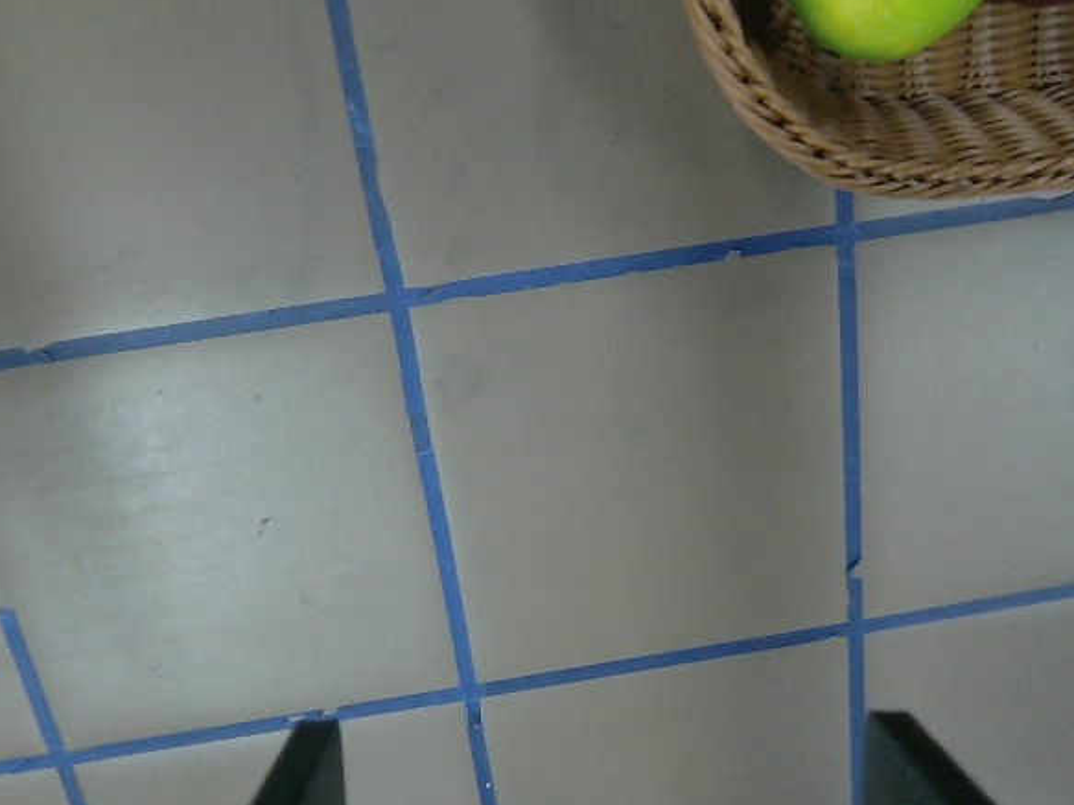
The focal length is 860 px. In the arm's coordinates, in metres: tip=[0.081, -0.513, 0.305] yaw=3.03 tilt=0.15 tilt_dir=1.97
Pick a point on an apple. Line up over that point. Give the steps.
Apple: pixel (872, 23)
Spot straight below the gripper: (514, 400)
Error right in the image ~ 0.147 m
Error up in the image ~ 0.168 m
Image right, in the arm's axes = (cos(yaw), sin(yaw)) = (cos(3.03), sin(3.03)) = (-0.994, 0.111)
Image up, in the arm's axes = (-sin(yaw), cos(yaw)) = (-0.111, -0.994)
Move = error right * image right + error up * image up = 0.147 * (-0.994, 0.111) + 0.168 * (-0.111, -0.994) = (-0.165, -0.151) m
New position = tip + move = (0.081, -0.513) + (-0.165, -0.151) = (-0.084, -0.664) m
Length of the move = sqrt((-0.165)**2 + (-0.151)**2) = 0.224 m
Lined up already (within 0.02 m)? 0.224 >= 0.02, so no
